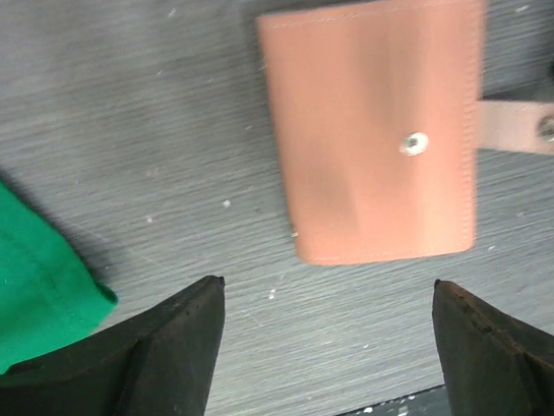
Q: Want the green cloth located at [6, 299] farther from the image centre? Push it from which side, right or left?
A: right
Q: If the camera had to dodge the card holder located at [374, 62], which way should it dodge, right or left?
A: left
